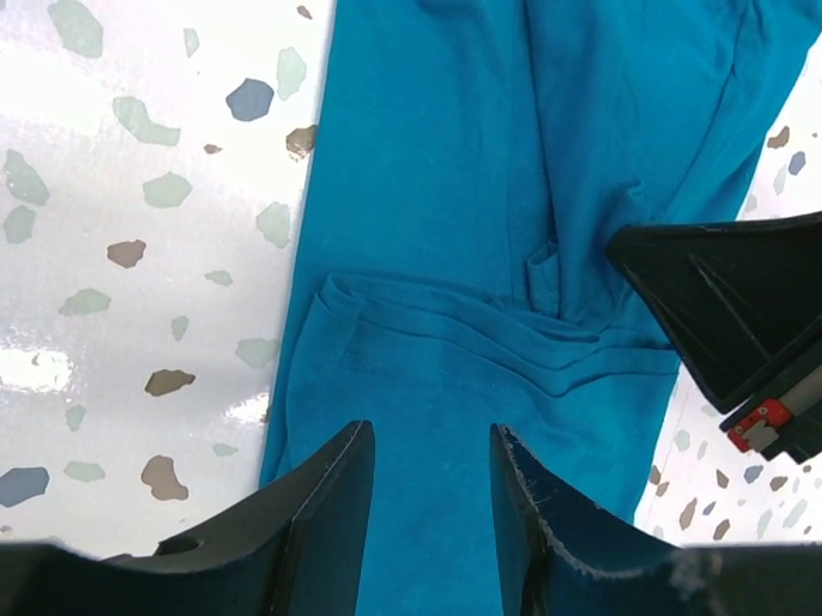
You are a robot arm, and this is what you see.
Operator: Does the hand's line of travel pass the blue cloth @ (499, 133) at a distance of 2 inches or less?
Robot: Yes.
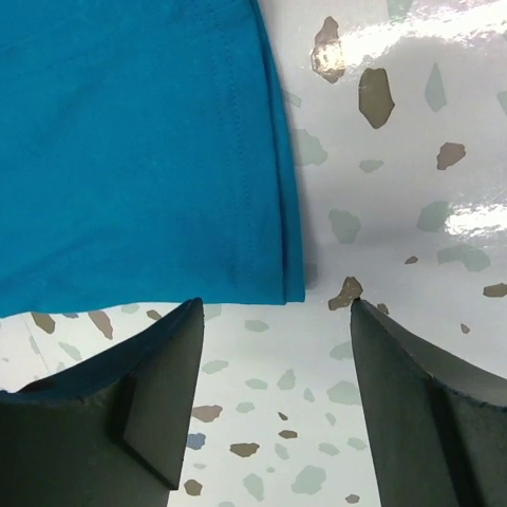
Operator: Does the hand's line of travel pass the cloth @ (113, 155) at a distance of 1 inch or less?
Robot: No.
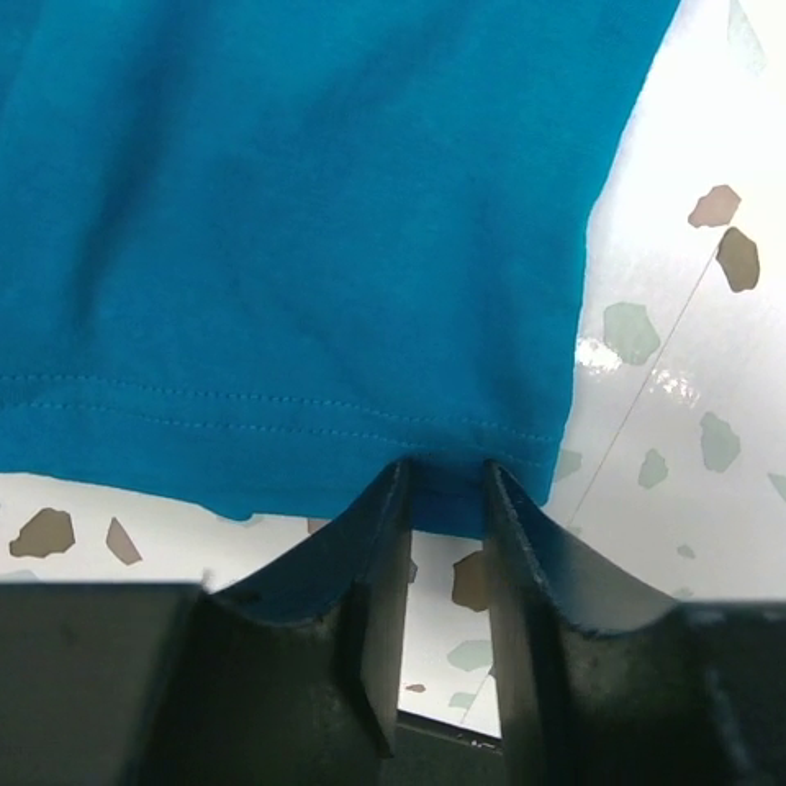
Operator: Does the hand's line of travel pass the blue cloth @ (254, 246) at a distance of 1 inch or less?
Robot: No.
